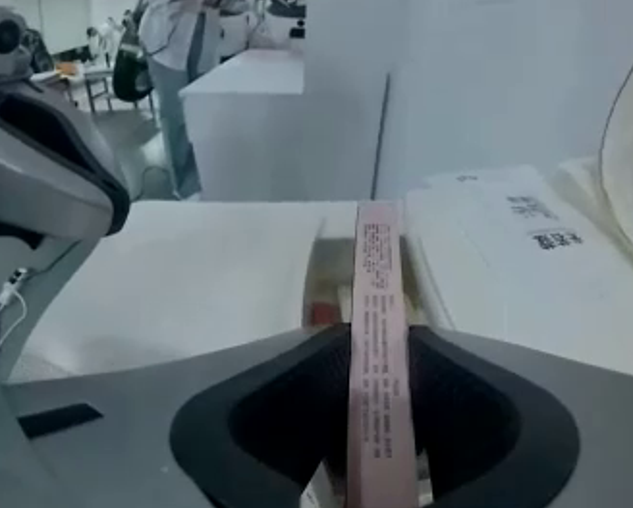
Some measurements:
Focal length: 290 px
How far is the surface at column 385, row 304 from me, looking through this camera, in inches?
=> 4.6 inches
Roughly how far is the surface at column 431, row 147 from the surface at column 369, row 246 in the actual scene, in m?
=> 0.445 meters
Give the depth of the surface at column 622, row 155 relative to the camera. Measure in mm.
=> 107 millimeters
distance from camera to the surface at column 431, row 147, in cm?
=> 48.7 centimeters
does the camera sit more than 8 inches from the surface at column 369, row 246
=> no
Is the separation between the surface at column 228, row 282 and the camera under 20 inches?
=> yes
